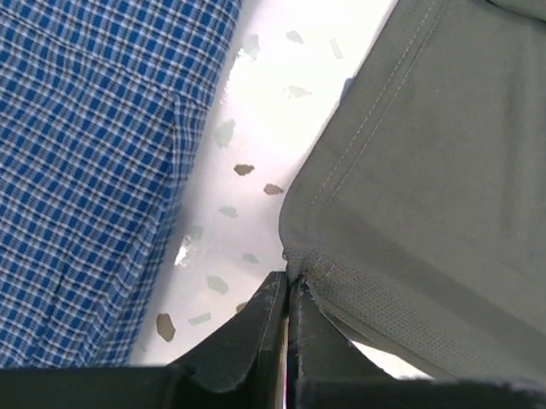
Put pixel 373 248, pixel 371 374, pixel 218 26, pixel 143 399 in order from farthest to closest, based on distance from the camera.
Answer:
pixel 373 248, pixel 218 26, pixel 371 374, pixel 143 399

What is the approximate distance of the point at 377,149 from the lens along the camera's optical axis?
20.3 centimetres

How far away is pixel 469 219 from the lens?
0.203 meters

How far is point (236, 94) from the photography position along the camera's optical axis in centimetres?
20.6

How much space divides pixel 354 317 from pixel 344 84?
0.347 ft

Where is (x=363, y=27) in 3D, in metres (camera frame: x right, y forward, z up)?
(0.042, 0.203, 0.082)

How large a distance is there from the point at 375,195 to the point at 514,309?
0.286ft

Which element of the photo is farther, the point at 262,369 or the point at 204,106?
the point at 204,106

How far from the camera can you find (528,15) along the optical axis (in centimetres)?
20.1

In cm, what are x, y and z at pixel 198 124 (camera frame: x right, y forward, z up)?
(-3.0, 18.8, 3.3)

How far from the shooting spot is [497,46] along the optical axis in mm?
202

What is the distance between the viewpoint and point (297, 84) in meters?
0.205

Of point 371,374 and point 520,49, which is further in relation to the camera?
point 520,49

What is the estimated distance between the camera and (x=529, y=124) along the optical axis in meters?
0.204

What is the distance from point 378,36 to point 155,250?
138mm

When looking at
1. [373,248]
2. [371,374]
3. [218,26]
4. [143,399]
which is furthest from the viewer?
[373,248]

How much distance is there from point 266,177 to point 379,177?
2.06 inches

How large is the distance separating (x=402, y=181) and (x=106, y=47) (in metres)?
0.136

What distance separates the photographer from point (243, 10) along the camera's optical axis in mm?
203

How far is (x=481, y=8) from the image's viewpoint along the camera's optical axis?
0.661 ft

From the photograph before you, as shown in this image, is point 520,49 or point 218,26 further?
point 520,49

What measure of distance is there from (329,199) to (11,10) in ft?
0.489

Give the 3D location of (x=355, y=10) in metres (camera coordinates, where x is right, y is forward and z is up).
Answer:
(0.038, 0.202, 0.089)
